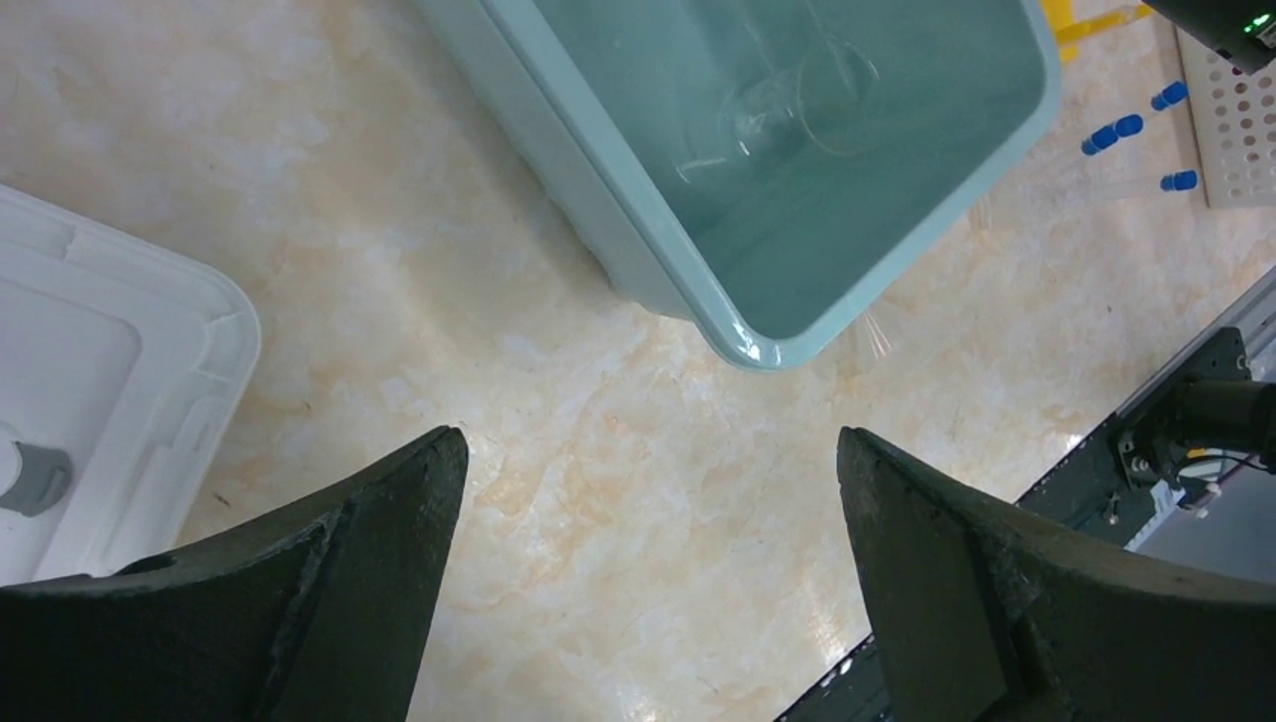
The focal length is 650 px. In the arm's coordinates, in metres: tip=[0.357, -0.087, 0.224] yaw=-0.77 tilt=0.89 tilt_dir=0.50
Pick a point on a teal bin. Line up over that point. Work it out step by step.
Teal bin: at (763, 139)
Where the gripper would land: (510, 383)
Error right in the image: about 0.152 m
Error up in the image: about 0.146 m
Image right, in the arm's axes = (cos(yaw), sin(yaw)) = (cos(-0.77), sin(-0.77)) = (0.718, -0.696)
Image up, in the arm's axes = (-sin(yaw), cos(yaw)) = (0.696, 0.718)
Move = error right * image right + error up * image up = 0.152 * (0.718, -0.696) + 0.146 * (0.696, 0.718) = (0.211, -0.001) m
Goal = tip + move = (0.357, -0.087) + (0.211, -0.001) = (0.568, -0.088) m
Distance to move = sqrt(0.211^2 + (-0.001)^2) = 0.211 m
Lined up before the move (within 0.02 m)? 0.211 >= 0.02, so no
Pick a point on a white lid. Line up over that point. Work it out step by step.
White lid: at (130, 330)
Where the gripper would land: (510, 383)
Error right in the image: about -0.164 m
Error up in the image: about 0.027 m
Image right, in the arm's axes = (cos(yaw), sin(yaw)) = (cos(-0.77), sin(-0.77)) = (0.718, -0.696)
Image up, in the arm's axes = (-sin(yaw), cos(yaw)) = (0.696, 0.718)
Move = error right * image right + error up * image up = -0.164 * (0.718, -0.696) + 0.027 * (0.696, 0.718) = (-0.099, 0.134) m
Goal = tip + move = (0.357, -0.087) + (-0.099, 0.134) = (0.258, 0.047) m
Distance to move = sqrt((-0.099)^2 + 0.134^2) = 0.167 m
Lined up before the move (within 0.02 m)? 0.167 >= 0.02, so no
